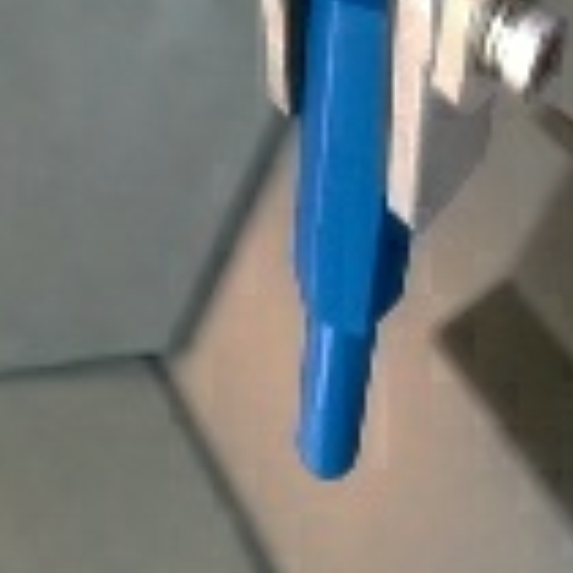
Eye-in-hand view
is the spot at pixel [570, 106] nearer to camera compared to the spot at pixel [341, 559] yes
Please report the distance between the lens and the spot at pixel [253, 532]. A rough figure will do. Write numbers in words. forty-six centimetres
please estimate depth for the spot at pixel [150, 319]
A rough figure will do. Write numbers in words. fifty centimetres
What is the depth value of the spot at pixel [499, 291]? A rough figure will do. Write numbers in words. thirty-six centimetres
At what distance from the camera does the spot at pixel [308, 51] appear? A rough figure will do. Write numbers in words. fourteen centimetres
